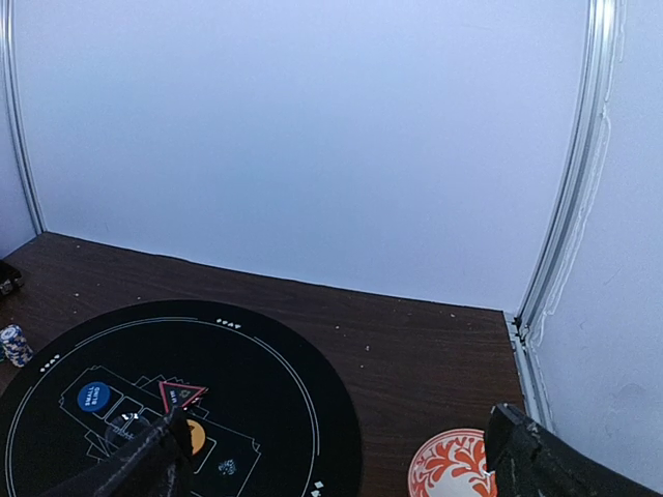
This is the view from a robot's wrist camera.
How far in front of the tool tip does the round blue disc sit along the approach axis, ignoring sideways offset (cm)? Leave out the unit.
17.7
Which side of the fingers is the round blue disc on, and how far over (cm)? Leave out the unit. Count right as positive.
-30.6
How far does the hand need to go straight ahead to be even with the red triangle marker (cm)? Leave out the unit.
20.2
